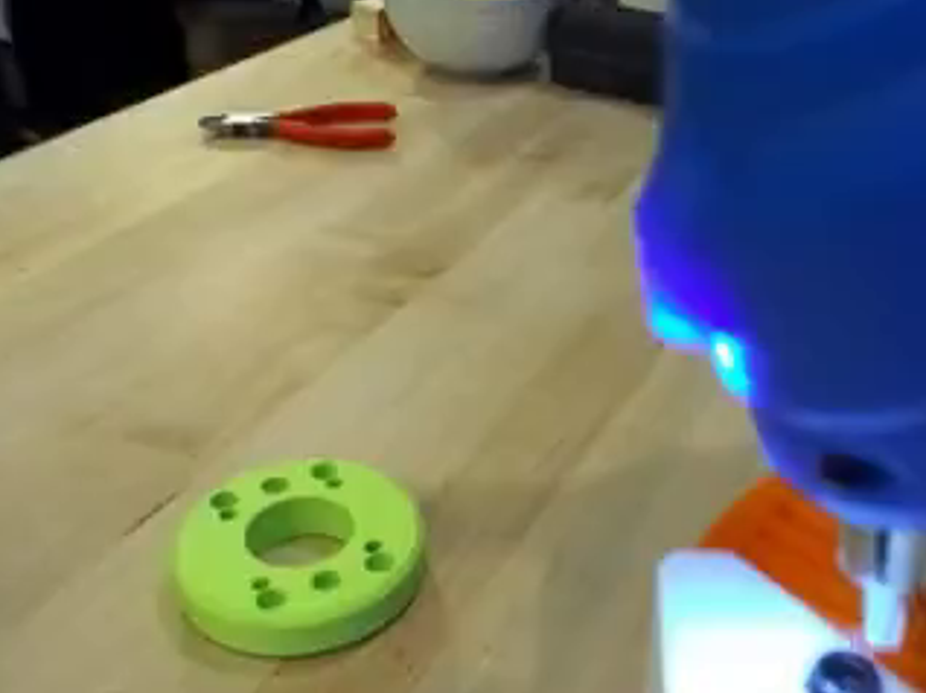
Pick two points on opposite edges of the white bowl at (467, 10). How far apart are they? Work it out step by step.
Real span ≈ 12.6 cm
Edge pixels: (385, 11), (548, 11)
Span in the image = 548 − 385 = 163 px
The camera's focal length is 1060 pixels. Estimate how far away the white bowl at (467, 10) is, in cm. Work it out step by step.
Distance from the camera = focal length × real span ÷ span in the image = 1060 × 12.6 ÷ 163 = 81.9 cm
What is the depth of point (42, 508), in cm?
41.5
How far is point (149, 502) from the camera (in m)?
0.42
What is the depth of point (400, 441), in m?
0.46
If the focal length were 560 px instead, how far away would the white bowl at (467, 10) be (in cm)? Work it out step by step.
Distance from the camera = focal length × real span ÷ span in the image = 560 × 12.6 ÷ 163 = 43.3 cm
